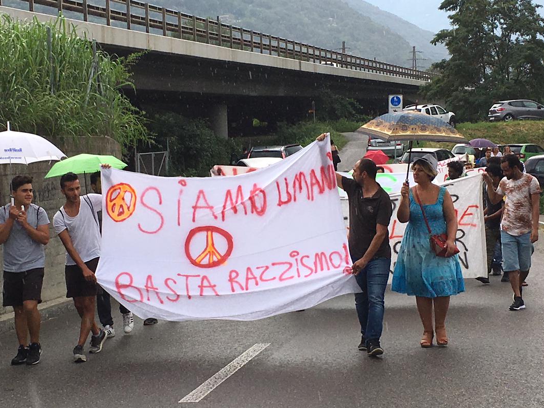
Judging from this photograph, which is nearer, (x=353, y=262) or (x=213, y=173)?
(x=353, y=262)

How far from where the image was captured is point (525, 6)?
186ft

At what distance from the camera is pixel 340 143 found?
47483 mm

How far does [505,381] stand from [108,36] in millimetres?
22263

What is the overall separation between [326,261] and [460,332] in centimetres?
164

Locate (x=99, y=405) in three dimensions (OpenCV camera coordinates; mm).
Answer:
(-1279, 1494, 5694)

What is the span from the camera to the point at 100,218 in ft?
33.6

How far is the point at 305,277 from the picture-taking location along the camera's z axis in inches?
282

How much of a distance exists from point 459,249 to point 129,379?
203 inches

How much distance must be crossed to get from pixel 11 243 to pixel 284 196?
254 centimetres

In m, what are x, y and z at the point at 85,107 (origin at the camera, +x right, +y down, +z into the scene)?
(-2.85, -1.47, 11.71)

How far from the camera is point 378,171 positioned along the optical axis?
12040 millimetres

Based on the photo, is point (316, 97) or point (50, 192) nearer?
point (50, 192)

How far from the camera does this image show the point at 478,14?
5578cm

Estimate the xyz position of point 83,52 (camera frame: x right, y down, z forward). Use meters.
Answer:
(-2.98, -2.40, 12.11)

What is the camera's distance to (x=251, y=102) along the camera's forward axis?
49.8 metres

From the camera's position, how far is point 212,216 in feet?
24.2

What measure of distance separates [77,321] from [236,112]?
47.2 metres

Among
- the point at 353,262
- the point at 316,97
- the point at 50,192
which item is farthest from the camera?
the point at 316,97

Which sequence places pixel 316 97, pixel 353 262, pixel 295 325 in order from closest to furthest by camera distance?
pixel 353 262 → pixel 295 325 → pixel 316 97

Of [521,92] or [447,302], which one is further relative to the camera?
[521,92]

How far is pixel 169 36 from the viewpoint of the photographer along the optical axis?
31065 mm

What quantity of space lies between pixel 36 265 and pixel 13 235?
0.34m
